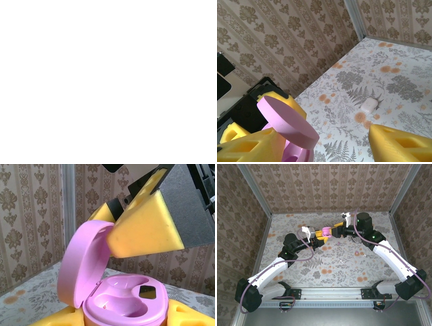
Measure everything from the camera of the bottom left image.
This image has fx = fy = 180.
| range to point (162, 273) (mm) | 763 |
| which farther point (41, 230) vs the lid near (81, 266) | point (41, 230) |
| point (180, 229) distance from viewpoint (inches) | 4 |
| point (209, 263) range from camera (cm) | 66 |
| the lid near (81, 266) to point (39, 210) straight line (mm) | 716 |
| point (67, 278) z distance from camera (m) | 0.08 |
